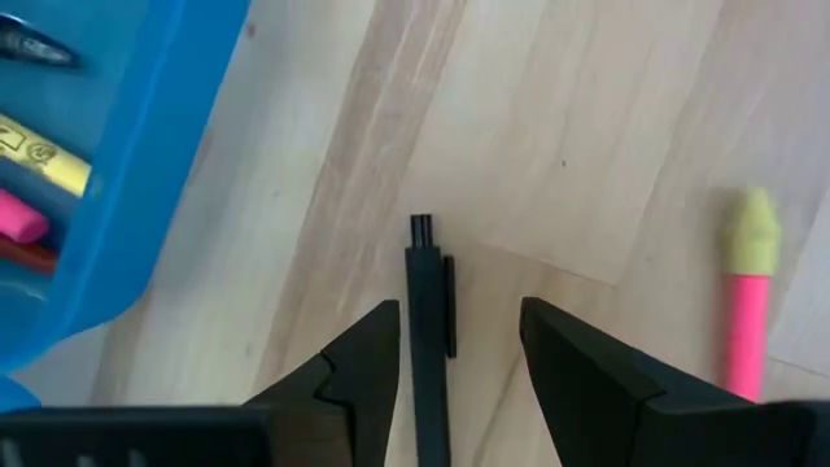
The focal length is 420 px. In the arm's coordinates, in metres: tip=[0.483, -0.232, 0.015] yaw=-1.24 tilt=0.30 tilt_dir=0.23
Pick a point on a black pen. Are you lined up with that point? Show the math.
Black pen: pixel (426, 323)
Going straight down, the gripper lands at: (453, 305)
Error right in the image ≈ -0.008 m
Error up in the image ≈ -0.005 m
Image right, in the arm's axes = (cos(yaw), sin(yaw)) = (cos(-1.24), sin(-1.24)) = (0.325, -0.946)
Image up, in the arm's axes = (-sin(yaw), cos(yaw)) = (0.946, 0.325)
Move = error right × image right + error up × image up = -0.008 × (0.325, -0.946) + (-0.005) × (0.946, 0.325) = (-0.007, 0.006) m
New position = tip + move = (0.483, -0.232) + (-0.007, 0.006) = (0.476, -0.226) m
Length of the move = √((-0.007)² + 0.006²) = 0.009 m
Lined up (within 0.02 m)? 0.009 < 0.02, so yes
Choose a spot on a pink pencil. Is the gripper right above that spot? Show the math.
Pink pencil: pixel (746, 305)
Going straight down, the gripper lands at: (453, 305)
Error right in the image ≈ 0.080 m
Error up in the image ≈ 0.000 m
Image right, in the arm's axes = (cos(yaw), sin(yaw)) = (cos(-1.24), sin(-1.24)) = (0.325, -0.946)
Image up, in the arm's axes = (-sin(yaw), cos(yaw)) = (0.946, 0.325)
Move = error right × image right + error up × image up = 0.080 × (0.325, -0.946) + 0.000 × (0.946, 0.325) = (0.026, -0.076) m
New position = tip + move = (0.483, -0.232) + (0.026, -0.076) = (0.509, -0.308) m
Length of the move = √(0.026² + (-0.076)²) = 0.080 m
Lined up (within 0.02 m)? 0.080 ≥ 0.02, so no
